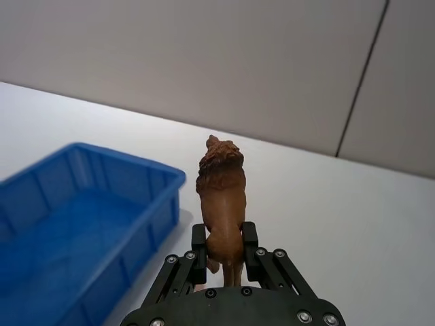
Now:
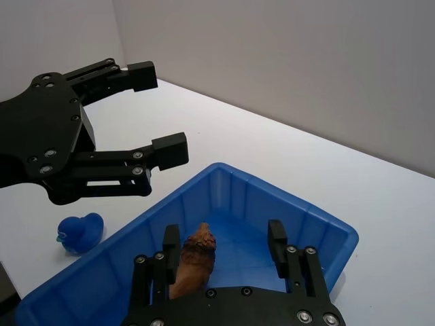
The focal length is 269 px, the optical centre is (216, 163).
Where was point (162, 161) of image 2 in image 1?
moved
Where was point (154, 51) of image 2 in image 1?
[21, 62]
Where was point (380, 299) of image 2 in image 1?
hidden
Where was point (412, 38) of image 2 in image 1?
[226, 33]
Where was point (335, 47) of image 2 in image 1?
[178, 44]
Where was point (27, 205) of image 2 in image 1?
out of view
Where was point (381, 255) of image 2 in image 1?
hidden
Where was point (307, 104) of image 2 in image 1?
[170, 96]
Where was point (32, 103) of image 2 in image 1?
moved
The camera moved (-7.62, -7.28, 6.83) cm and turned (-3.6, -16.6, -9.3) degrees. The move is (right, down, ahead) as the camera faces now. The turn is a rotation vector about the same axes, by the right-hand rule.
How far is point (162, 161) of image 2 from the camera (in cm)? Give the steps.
In image 1: it moved, so can't triangulate
Estimated depth ≈ 15.1 cm
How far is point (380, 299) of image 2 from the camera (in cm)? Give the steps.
In image 1: hidden, so can't triangulate
Estimated depth ≈ 27.1 cm
